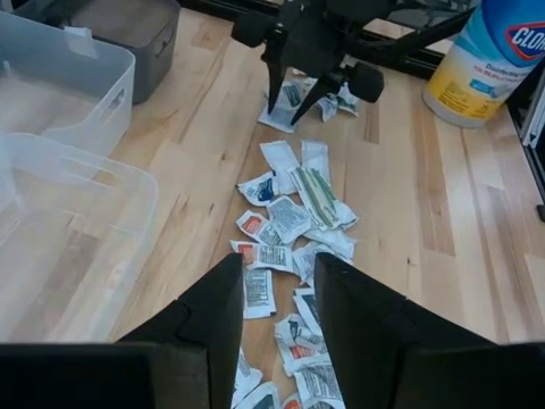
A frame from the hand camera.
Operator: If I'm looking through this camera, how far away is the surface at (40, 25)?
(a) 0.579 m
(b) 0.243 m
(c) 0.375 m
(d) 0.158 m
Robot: c
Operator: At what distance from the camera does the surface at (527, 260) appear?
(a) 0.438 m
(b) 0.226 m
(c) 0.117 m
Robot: a
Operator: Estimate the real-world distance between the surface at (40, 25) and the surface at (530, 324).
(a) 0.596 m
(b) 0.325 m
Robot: a
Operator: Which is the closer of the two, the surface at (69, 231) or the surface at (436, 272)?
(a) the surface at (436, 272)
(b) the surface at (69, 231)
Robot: b
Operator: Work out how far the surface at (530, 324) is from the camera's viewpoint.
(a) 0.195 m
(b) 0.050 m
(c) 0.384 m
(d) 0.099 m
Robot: c
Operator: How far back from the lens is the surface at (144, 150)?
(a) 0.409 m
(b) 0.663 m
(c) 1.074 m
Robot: a
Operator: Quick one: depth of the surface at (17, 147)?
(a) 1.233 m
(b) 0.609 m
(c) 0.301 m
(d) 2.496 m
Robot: c
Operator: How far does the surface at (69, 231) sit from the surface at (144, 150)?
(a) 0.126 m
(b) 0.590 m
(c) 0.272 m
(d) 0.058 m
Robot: a
